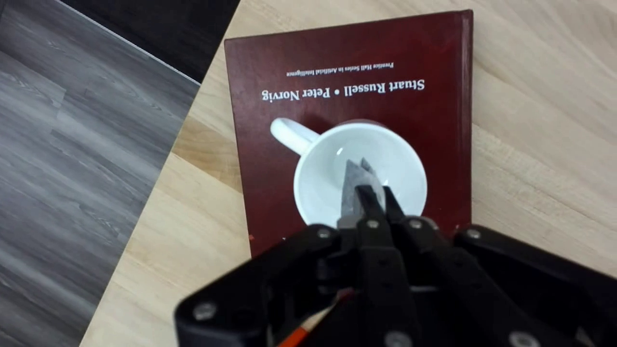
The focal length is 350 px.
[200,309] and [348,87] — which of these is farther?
[348,87]

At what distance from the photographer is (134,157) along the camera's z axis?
132.1cm

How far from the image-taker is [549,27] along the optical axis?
293mm

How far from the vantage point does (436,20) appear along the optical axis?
0.270 metres

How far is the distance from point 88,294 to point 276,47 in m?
1.593

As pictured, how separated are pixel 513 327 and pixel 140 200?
1.457 metres

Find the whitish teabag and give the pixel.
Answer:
(353, 185)

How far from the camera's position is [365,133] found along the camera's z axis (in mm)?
182

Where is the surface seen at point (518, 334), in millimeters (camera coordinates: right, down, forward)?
(42, 32, 71)

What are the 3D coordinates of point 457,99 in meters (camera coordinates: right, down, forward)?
(0.116, -0.060, 0.279)

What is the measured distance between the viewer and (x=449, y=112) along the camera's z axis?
282 mm

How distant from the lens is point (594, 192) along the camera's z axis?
313mm

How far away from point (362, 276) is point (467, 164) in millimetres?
230

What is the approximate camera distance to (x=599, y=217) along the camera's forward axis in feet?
1.036

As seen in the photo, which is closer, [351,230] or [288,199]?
[351,230]

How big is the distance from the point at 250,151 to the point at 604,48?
12.02 inches

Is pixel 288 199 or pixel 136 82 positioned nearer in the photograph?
pixel 288 199

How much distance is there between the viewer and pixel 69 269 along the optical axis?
1454mm
